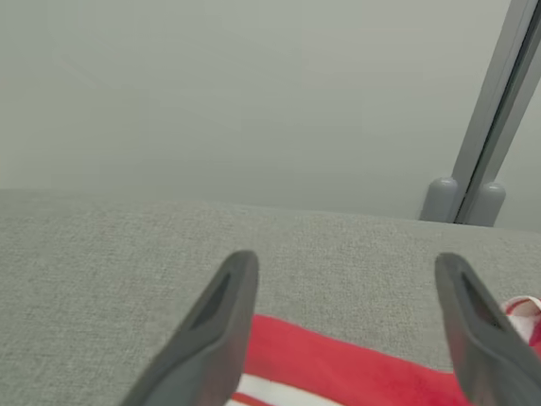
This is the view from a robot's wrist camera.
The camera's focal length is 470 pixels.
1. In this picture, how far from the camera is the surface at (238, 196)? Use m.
From the viewpoint of this photo, the surface at (238, 196) is 0.672 meters away.
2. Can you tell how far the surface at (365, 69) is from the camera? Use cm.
In this image, the depth of the surface at (365, 69) is roughly 53.8 centimeters.
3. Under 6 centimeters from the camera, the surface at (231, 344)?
no
